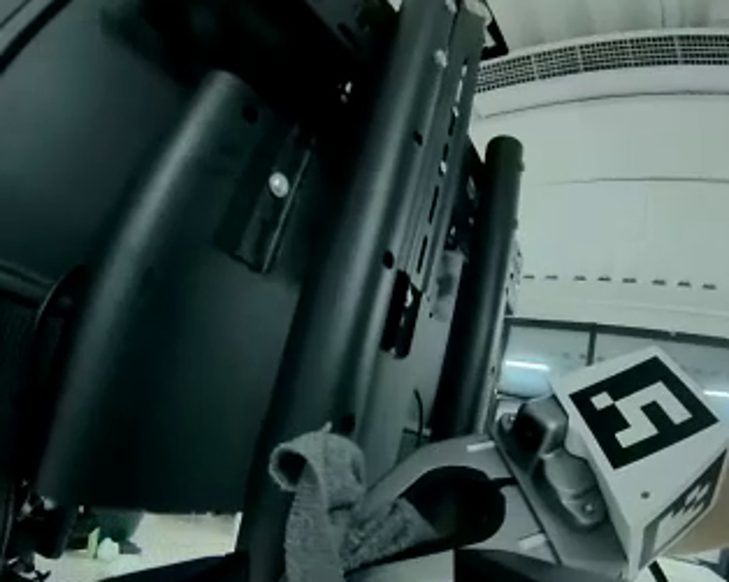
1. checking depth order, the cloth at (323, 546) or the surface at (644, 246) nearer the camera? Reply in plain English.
Should be the cloth at (323, 546).
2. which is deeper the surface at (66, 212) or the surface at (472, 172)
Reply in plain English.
The surface at (472, 172), it's more distant.
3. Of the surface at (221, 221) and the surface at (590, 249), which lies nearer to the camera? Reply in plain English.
That would be the surface at (221, 221).
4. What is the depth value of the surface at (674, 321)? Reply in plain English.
Approximately 2858mm.
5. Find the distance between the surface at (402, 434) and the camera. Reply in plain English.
It's roughly 413mm from the lens.
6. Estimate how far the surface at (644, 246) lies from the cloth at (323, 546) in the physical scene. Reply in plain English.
Somewhere around 3354mm.
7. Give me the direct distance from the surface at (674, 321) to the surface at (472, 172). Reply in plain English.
Best guess: 3781mm.
